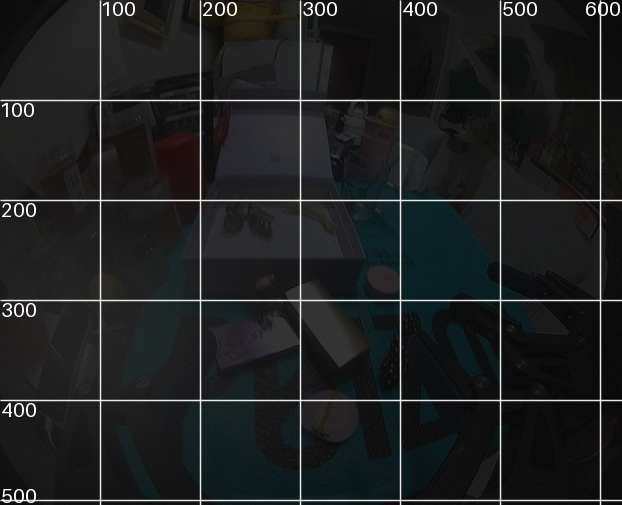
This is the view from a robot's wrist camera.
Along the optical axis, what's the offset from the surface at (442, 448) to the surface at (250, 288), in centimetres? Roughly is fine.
~13 centimeters
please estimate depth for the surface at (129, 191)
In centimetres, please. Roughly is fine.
~26 centimeters
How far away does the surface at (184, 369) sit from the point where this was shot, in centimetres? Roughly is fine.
~8 centimeters
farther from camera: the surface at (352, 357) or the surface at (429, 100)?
the surface at (429, 100)
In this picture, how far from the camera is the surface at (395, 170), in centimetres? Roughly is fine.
~55 centimeters
